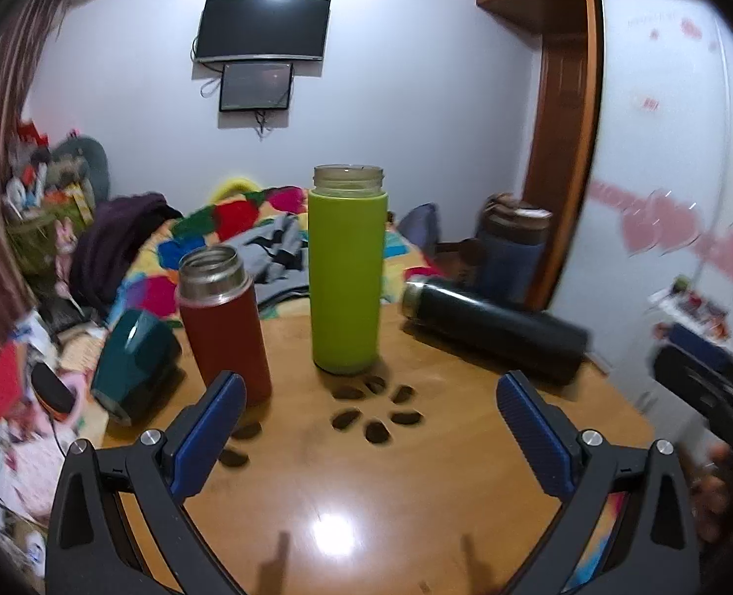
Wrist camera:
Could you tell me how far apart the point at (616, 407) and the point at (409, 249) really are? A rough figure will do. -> approx. 2 ft
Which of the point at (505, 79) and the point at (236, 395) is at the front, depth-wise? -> the point at (236, 395)
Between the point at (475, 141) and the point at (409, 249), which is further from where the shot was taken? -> the point at (475, 141)
